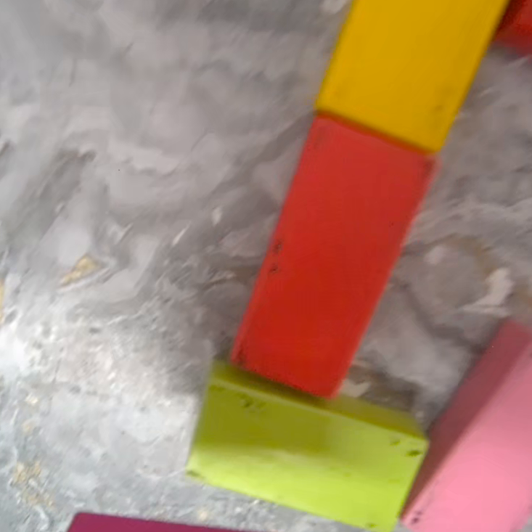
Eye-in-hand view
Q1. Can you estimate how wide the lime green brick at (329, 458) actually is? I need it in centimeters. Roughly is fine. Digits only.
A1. 3

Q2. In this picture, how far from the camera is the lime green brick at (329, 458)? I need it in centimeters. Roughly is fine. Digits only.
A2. 14

